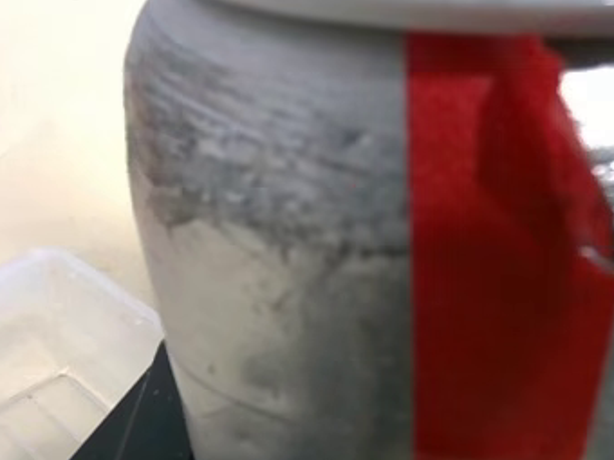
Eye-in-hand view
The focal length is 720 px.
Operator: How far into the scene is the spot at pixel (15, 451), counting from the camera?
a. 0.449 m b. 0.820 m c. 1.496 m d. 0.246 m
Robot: d.
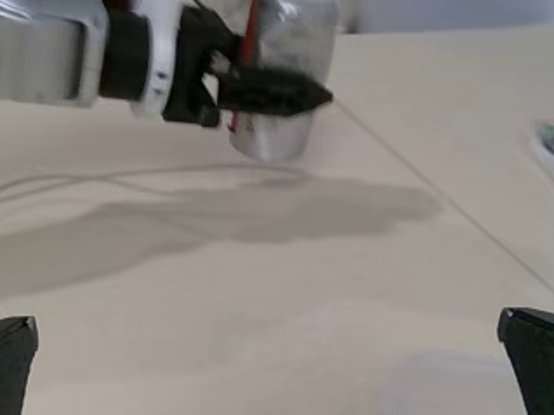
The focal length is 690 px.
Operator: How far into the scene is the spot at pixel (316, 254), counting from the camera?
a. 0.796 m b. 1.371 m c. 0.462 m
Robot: c.
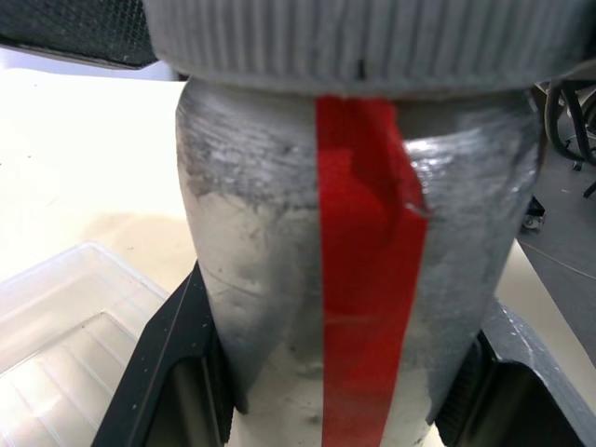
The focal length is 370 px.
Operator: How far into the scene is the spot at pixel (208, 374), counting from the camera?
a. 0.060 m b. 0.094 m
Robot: a.
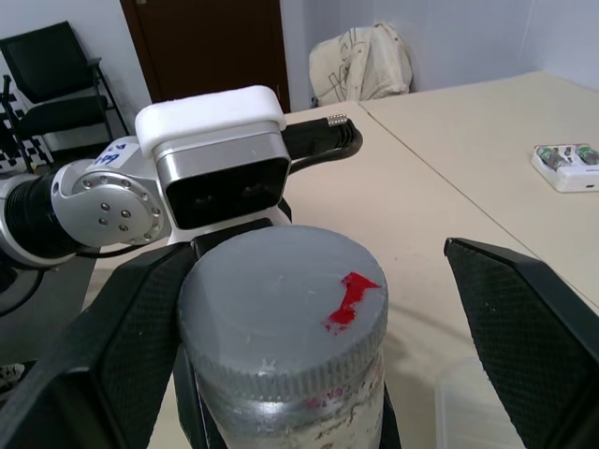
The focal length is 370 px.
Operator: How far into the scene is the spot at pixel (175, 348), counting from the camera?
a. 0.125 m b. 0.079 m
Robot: b.
